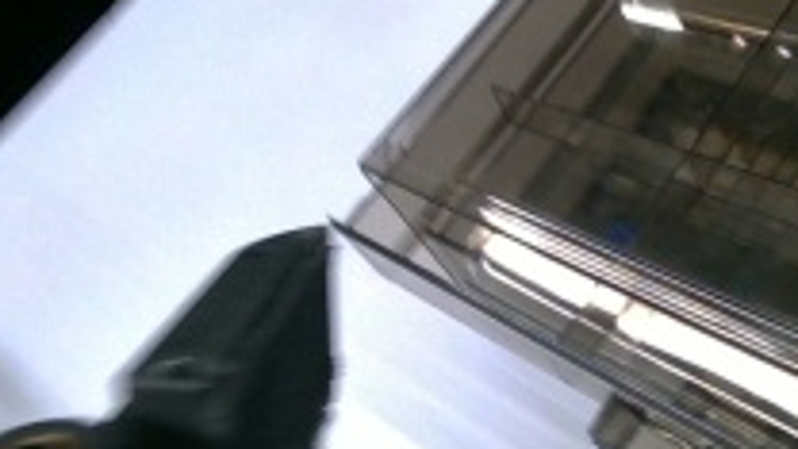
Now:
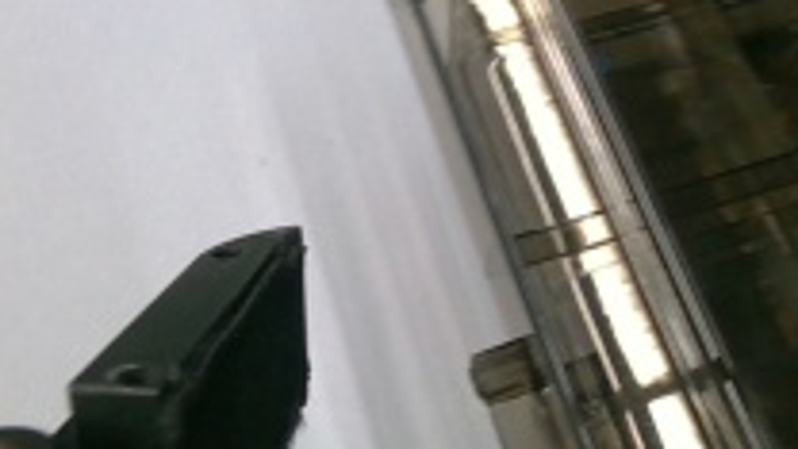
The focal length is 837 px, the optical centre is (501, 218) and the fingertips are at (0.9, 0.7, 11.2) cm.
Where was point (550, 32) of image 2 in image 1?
[506, 217]
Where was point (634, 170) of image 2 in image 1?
[622, 253]
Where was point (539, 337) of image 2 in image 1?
[625, 389]
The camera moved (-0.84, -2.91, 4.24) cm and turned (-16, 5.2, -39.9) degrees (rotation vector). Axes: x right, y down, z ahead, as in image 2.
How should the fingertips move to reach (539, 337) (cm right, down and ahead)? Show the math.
Same point in image 1: (625, 389)
Lens distortion: small
With the camera's turn undone = (625, 389) rotated by (16, -5.2, 39.9) degrees = (495, 184)
Disparity in y = 184 - 337 = -153 px
Pixels from centre = 184 - 218 = -34 px
Depth = (focal length * move down - pixels from centre * move ahead) / disparity = (837 * (-2.91) - (-34) * 4.24) / (-153) = (-2435.67 - (-144.16)) / (-153) = -2291.51 / (-153) = 15.0 cm
Right of the camera = (x - centre x) * depth / focal length = (539 - 501) * 15.0 / 837 = 0.7 cm
Down from the camera = (y - centre y) * depth / focal length = (337 - 218) * 15.0 / 837 = 2.1 cm
Offset = (right, down, depth) - fingertips = (0.7, 2.1, 15.0) - (0.9, 0.7, 11.2) = (-0.2, 1.4, 3.8) cm
Between the fingers? no
